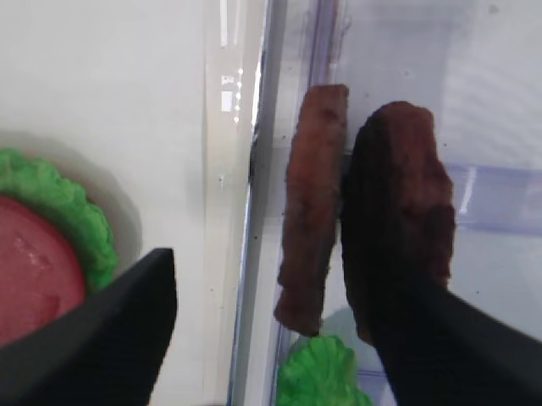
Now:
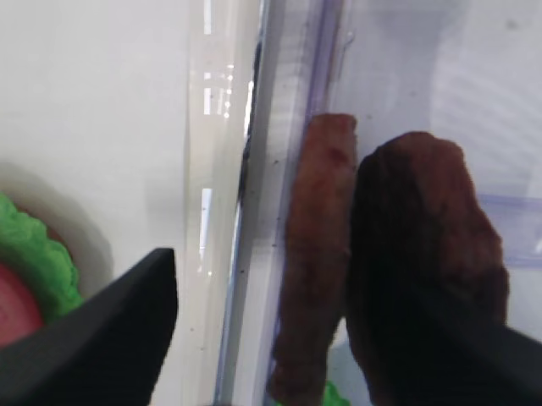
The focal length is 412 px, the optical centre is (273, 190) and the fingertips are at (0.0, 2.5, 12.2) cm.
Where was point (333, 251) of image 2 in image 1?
[325, 189]
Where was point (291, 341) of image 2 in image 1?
[292, 265]
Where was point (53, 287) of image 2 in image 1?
[92, 245]
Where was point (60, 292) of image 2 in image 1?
[97, 249]
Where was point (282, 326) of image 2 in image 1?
[285, 254]
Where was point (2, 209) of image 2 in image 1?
[48, 175]
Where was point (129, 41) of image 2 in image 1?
[154, 36]
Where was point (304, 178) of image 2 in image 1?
[302, 134]
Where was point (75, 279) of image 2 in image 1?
[110, 237]
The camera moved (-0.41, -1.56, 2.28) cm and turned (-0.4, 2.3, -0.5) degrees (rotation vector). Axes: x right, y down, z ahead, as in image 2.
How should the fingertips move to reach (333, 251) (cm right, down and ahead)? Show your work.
In image 1: (325, 189)
Lens distortion: small
Without the rotation = (325, 189) rotated by (0.4, -2.3, 0.5) degrees = (308, 187)
Disparity in y = 187 − 251 = -64 px
Pixels from centre = 187 − 190 = -3 px
Depth = (focal length × move down − pixels from centre × move ahead) ÷ disparity = (412 × (-1.56) − (-3) × 2.28) ÷ (-64) = (-642.72 − (-6.84)) ÷ (-64) = -635.88 ÷ (-64) = 9.9 cm
Right of the camera = (x − centre x) × depth ÷ focal length = (333 − 273) × 9.9 ÷ 412 = 1.4 cm
Down from the camera = (y − centre y) × depth ÷ focal length = (251 − 190) × 9.9 ÷ 412 = 1.5 cm
From the fingertips = (right, down, depth) − fingertips = (1.4, 1.5, 9.9) − (0.0, 2.5, 12.2) = (1.4, -1.0, -2.3) cm
Is that point where the fingertips would close? no
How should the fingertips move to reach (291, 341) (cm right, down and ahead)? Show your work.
In image 1: (292, 265)
Lens distortion: small
Without the rotation = (292, 265) rotated by (0.4, -2.3, 0.5) degrees = (275, 262)
Disparity in y = 262 − 341 = -79 px
Pixels from centre = 262 − 190 = 72 px
Depth = (focal length × move down − pixels from centre × move ahead) ÷ disparity = (412 × (-1.56) − 72 × 2.28) ÷ (-79) = (-642.72 − 164.16) ÷ (-79) = -806.88 ÷ (-79) = 10.2 cm
Right of the camera = (x − centre x) × depth ÷ focal length = (291 − 273) × 10.2 ÷ 412 = 0.4 cm
Down from the camera = (y − centre y) × depth ÷ focal length = (341 − 190) × 10.2 ÷ 412 = 3.7 cm
From the fingertips = (right, down, depth) − fingertips = (0.4, 3.7, 10.2) − (0.0, 2.5, 12.2) = (0.4, 1.2, -2.0) cm
Is that point where the fingertips would close? yes
